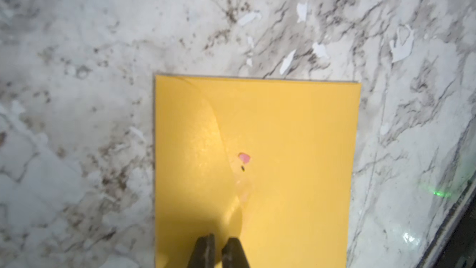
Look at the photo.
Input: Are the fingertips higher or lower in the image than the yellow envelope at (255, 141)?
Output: The fingertips are lower in the image.
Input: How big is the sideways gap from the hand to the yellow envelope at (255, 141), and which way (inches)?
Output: 0.6 inches right to line up with the yellow envelope at (255, 141).
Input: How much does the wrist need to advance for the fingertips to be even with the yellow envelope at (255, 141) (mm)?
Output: 16 millimetres in the pointing direction.
